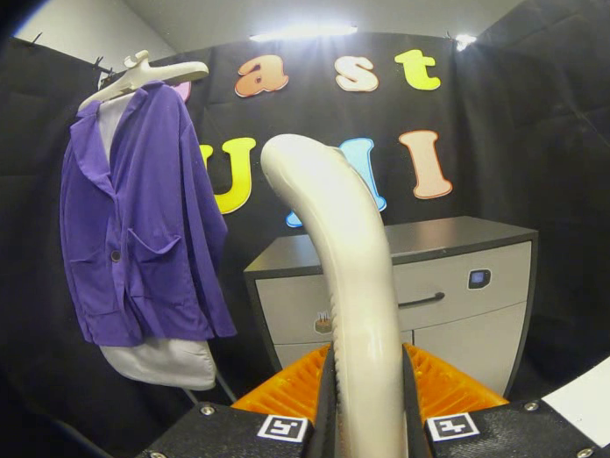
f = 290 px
(1) Please verify whether the lens is less than 30 in from the grey cabinet at (445, 289).
Solution: Yes.
(2) What's the z-distance of point (578, 127) from the camera? Tell me briefly.
Solution: 18.0 in or so.
(3) Can you tell how far the purple jacket at (145, 229) is from the camera? Tell me briefly.
Solution: About 18.5 in.
(4) Please estimate how far the purple jacket at (145, 229) lies from the grey cabinet at (445, 289). Tell me briefly.
Solution: Roughly 21.4 in.
